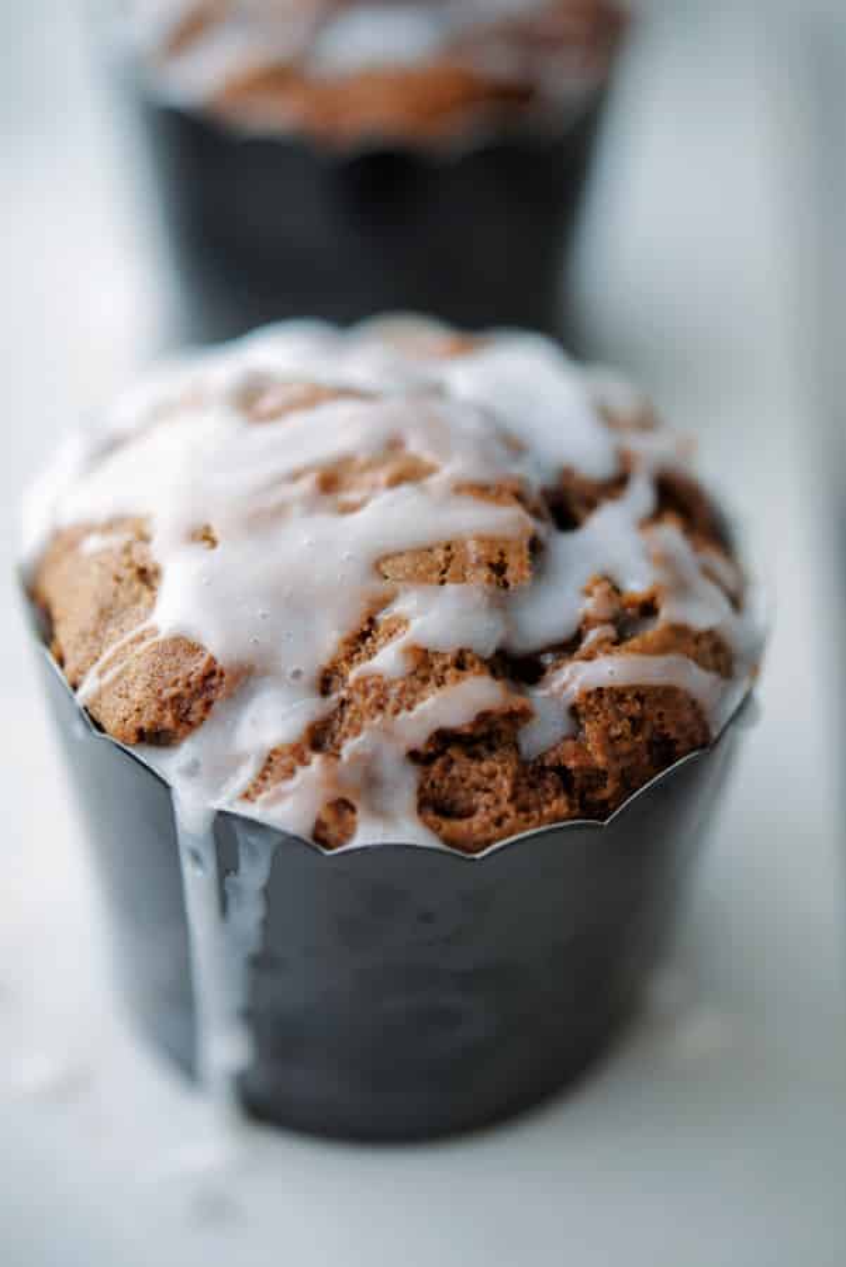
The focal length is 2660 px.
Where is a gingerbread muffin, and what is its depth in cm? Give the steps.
Pixel: (387, 713)
Edge pixels: (370, 324), (410, 1135)
Span in pixels = √((410 - 370)² + (1135 - 324)²) = 812 px
Physical span ≈ 8.0 cm
Depth = focal length · physical span / span in pixels = 2660 · 8.0 / 812 = 26.2 cm
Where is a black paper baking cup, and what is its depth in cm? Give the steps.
Pixel: (400, 948)
Edge pixels: (113, 925), (653, 959)
Span in pixels = √((653 - 113)² + (959 - 925)²) = 541 px
Physical span ≈ 5.4 cm
Depth = focal length · physical span / span in pixels = 2660 · 5.4 / 541 = 26.6 cm
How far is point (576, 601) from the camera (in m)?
0.26
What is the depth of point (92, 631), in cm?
26.4
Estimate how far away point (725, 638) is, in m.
0.27
